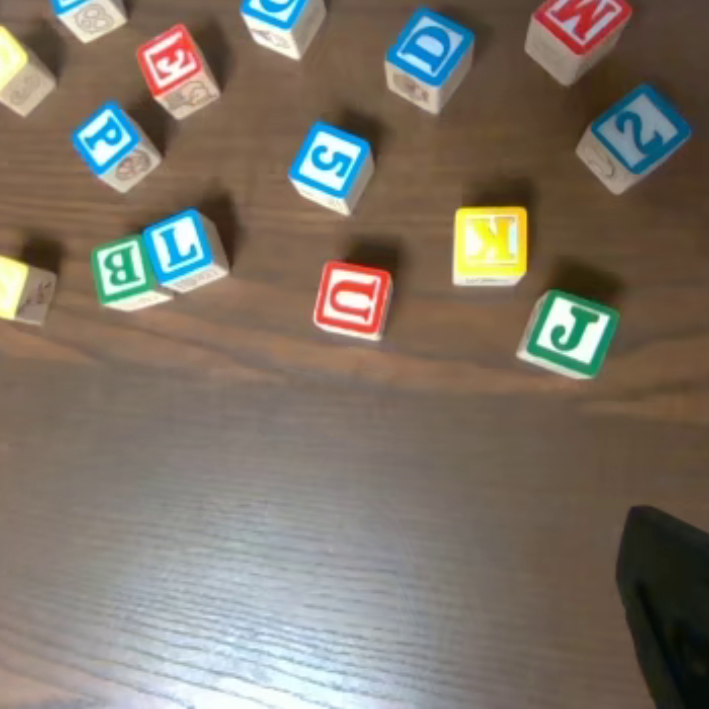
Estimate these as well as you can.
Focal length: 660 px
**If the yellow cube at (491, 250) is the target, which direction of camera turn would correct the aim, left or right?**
Right

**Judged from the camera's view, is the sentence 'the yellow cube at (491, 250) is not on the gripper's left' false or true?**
True

